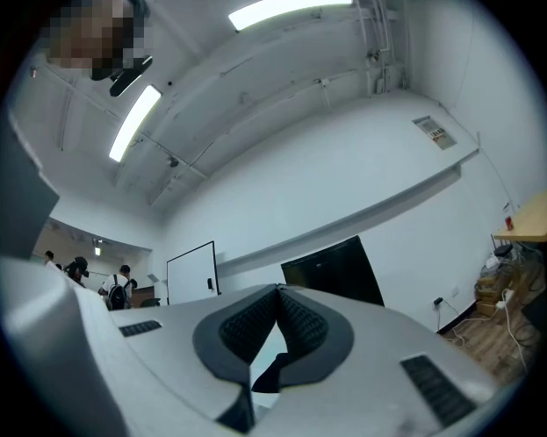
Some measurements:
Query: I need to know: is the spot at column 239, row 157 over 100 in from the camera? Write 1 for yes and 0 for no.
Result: 0
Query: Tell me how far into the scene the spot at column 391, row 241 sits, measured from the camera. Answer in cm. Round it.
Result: 91 cm or so.
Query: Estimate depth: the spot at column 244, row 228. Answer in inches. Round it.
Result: The spot at column 244, row 228 sits about 57 in away.
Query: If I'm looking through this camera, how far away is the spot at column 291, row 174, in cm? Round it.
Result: About 139 cm from the camera.
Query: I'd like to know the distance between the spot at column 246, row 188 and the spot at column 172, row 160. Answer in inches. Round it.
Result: It's about 47 in.
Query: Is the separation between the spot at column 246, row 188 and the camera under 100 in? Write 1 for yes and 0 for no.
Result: 1
